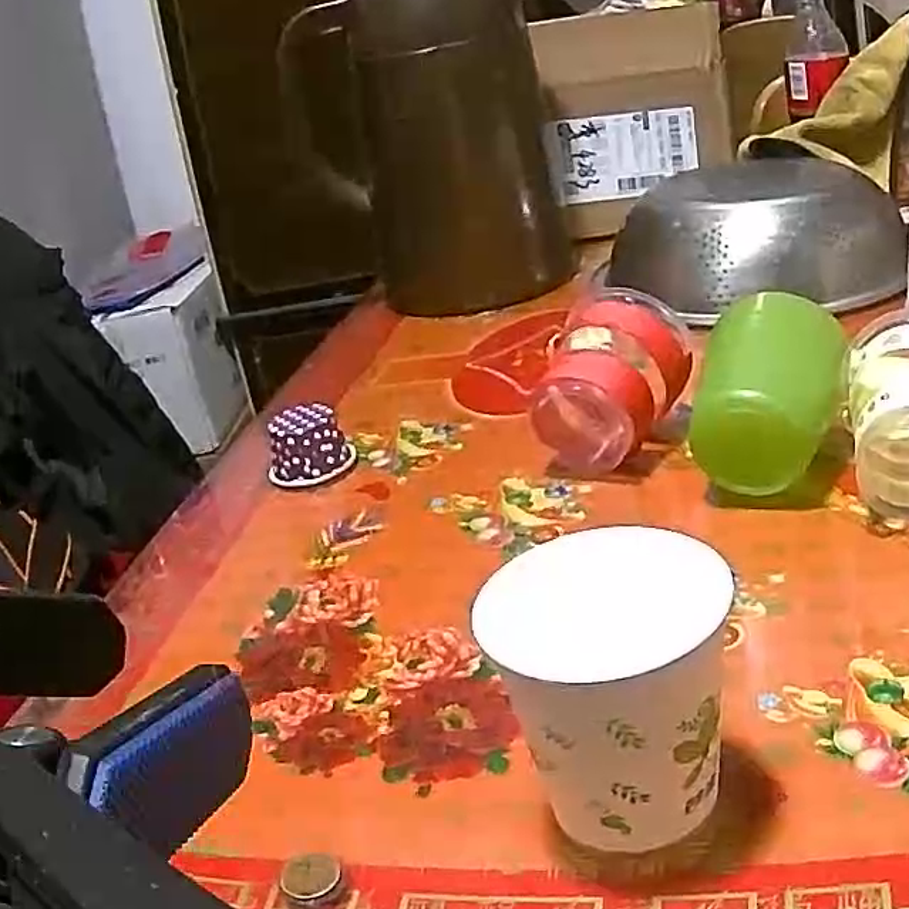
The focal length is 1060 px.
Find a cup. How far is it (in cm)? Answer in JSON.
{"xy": [599, 628], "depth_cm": 27.0}
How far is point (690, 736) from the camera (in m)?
0.272
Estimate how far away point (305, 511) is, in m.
0.533
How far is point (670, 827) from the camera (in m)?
0.287
